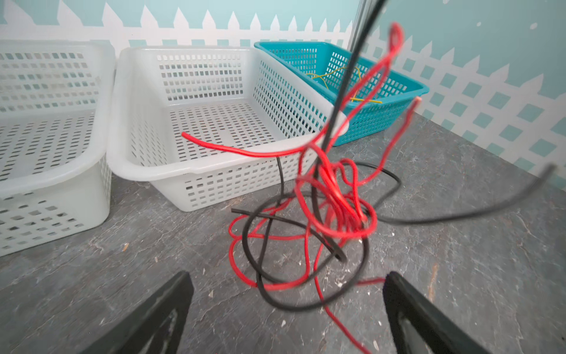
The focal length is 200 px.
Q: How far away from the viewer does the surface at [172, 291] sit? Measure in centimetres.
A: 8.0 centimetres
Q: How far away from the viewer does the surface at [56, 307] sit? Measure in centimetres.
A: 17.5 centimetres
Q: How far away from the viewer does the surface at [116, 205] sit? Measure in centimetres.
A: 25.1 centimetres
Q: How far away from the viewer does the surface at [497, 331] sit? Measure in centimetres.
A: 20.6 centimetres
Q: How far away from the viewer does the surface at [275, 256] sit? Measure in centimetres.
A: 23.2 centimetres
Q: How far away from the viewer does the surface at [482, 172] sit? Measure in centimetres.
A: 41.5 centimetres
